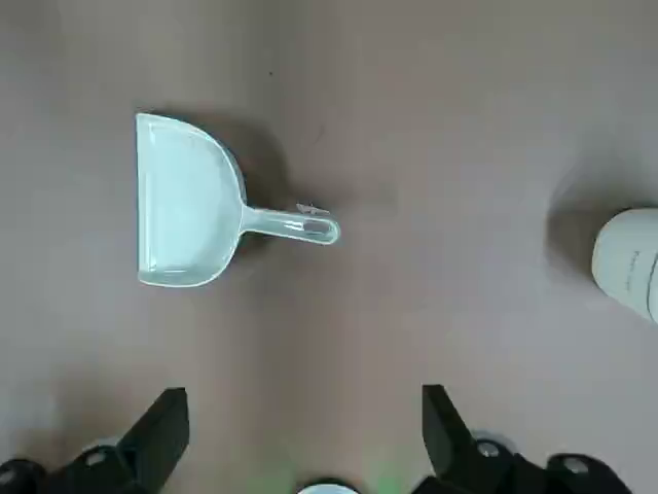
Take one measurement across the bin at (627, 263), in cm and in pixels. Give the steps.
True span ≈ 12.4 cm
Edges: (624, 211), (624, 305)
Span in the image = 305 − 211 = 94 px
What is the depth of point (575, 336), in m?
0.579
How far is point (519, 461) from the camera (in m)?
0.096
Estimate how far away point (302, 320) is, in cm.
59.3
